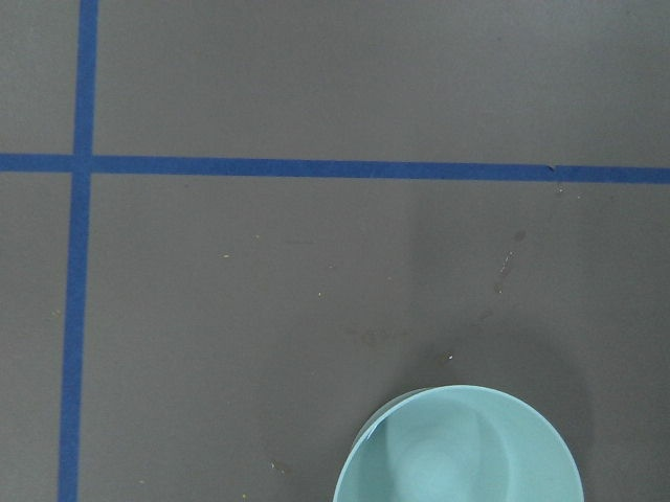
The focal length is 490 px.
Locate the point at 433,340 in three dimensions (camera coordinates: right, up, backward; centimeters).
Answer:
(5.7, -5.0, -27.9)

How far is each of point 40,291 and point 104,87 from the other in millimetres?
117

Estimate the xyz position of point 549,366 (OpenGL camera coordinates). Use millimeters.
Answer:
(125, -66, -284)

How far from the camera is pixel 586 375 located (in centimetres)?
28.6

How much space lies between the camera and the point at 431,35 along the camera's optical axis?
0.289 m

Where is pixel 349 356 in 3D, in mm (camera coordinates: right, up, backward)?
(8, -58, -274)

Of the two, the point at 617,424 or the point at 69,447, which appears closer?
the point at 69,447

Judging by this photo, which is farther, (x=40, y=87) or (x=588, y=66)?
(x=588, y=66)

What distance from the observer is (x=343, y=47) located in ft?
0.930

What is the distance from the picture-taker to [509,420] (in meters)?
0.264

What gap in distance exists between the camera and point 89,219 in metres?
0.265

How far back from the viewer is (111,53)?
0.889 ft

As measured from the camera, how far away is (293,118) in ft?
0.913

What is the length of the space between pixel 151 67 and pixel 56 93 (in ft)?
0.175

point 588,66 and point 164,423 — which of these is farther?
point 588,66

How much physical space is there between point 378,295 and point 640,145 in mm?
187

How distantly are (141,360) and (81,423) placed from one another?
4.5cm

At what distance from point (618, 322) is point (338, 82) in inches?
8.62

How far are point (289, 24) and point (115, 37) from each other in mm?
98

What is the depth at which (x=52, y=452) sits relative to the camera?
0.840 feet

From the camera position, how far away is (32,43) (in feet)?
0.877
